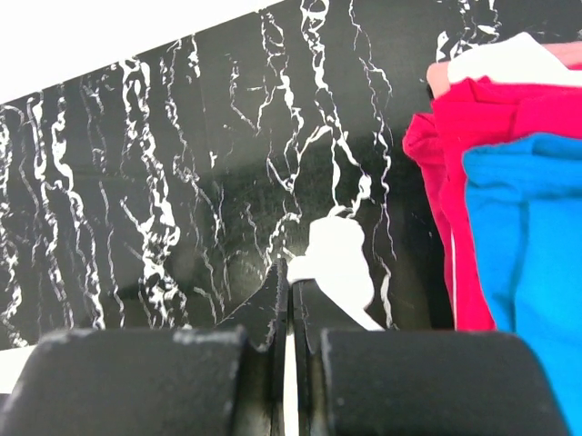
> Is the point at (361, 119) less than 25 centimeters away from where the picture was taken?
A: No
B: Yes
A
> How far does the camera sit from the point at (446, 328)?
A: 15.3 centimeters
B: 61.3 centimeters
C: 30.6 centimeters
C
> Estimate the distance between the camera and the point at (16, 162).
A: 47.3 centimeters
B: 90.6 centimeters
C: 24.7 centimeters
D: 12.9 centimeters
A
> Give me the range from the camera to the point at (92, 16).
A: 22.8 centimeters
B: 12.8 centimeters
C: 72.7 centimeters
D: 40.7 centimeters
D
> Distance from camera to the point at (165, 258): does it exceed 50 centimeters?
A: Yes
B: No
B
